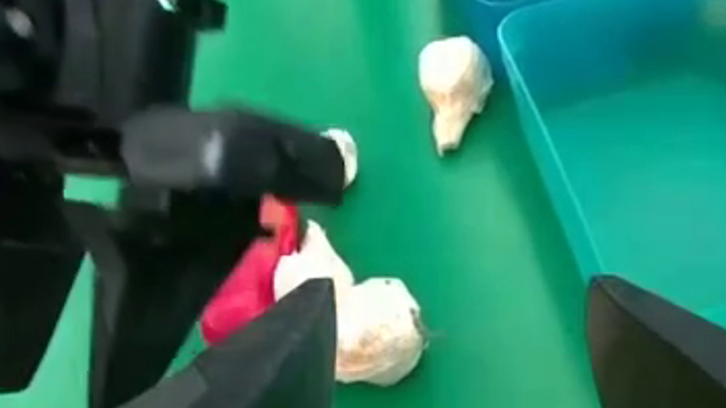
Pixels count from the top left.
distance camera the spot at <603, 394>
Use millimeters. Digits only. 97
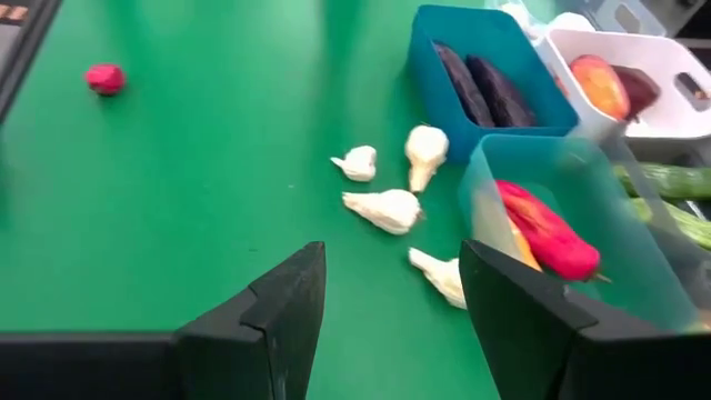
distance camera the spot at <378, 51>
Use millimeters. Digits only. 458
